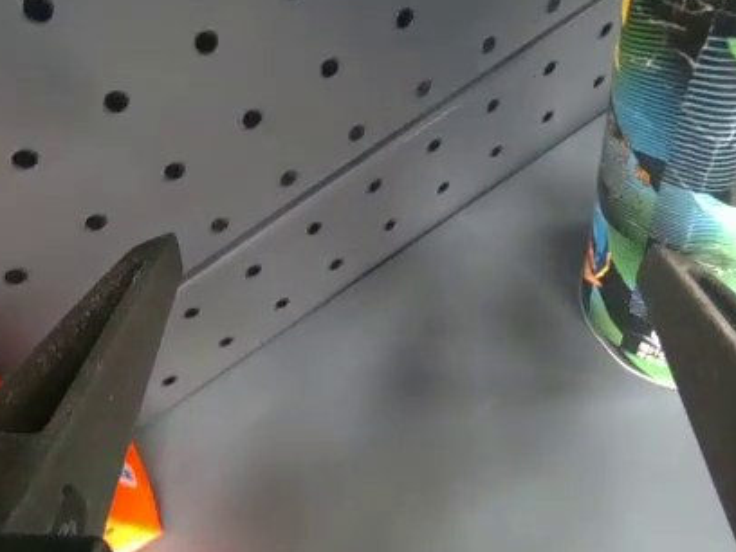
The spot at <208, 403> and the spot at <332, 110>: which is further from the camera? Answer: the spot at <208, 403>
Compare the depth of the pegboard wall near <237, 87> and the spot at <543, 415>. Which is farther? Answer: the spot at <543, 415>
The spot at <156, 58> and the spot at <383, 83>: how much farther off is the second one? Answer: 4.0 cm
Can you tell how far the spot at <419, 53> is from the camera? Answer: 17.7 cm
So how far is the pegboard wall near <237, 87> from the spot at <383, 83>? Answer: 4.6 cm
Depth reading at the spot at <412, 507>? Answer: 18.3 cm
